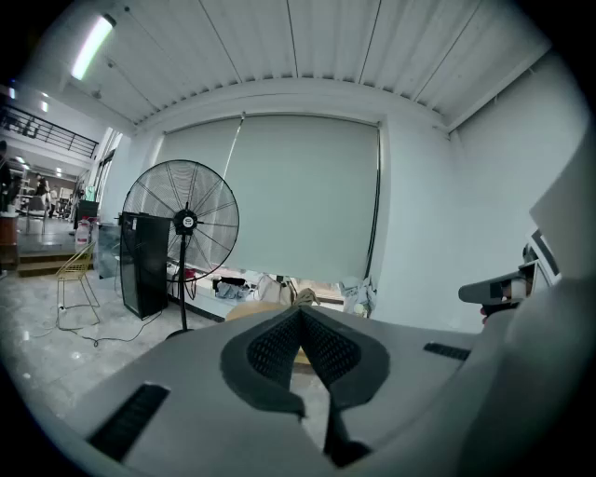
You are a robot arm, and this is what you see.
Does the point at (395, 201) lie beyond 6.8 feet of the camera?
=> No
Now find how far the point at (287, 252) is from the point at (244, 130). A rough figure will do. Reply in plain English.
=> Between the point at (244, 130) and the point at (287, 252), the distance is 5 feet.
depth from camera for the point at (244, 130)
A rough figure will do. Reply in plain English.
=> The distance between the lens and the point at (244, 130) is 5 feet.
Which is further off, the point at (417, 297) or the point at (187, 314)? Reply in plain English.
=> Of the point at (417, 297) and the point at (187, 314), the camera is farther from the point at (187, 314).
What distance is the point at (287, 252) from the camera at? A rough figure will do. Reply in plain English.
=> The distance between the lens and the point at (287, 252) is 5 feet.
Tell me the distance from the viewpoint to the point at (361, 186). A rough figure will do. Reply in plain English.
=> The depth of the point at (361, 186) is 5 feet.
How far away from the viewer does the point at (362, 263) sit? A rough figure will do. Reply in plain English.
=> Seen from the camera, the point at (362, 263) lies at a depth of 5 feet.
